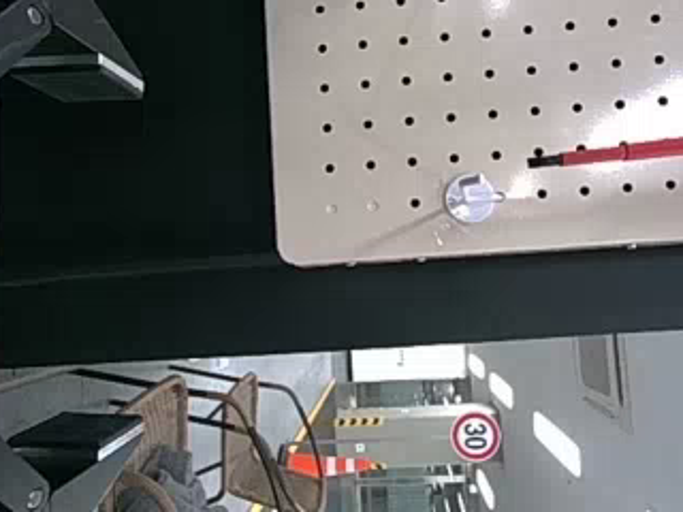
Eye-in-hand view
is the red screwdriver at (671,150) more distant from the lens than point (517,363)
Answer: no
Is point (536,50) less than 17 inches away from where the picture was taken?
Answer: yes
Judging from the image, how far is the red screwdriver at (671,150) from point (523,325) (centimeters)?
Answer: 17.1 centimeters
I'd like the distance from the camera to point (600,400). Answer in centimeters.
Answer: 241.9 centimeters
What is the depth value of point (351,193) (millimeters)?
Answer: 327 millimeters
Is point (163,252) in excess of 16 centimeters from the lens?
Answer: yes
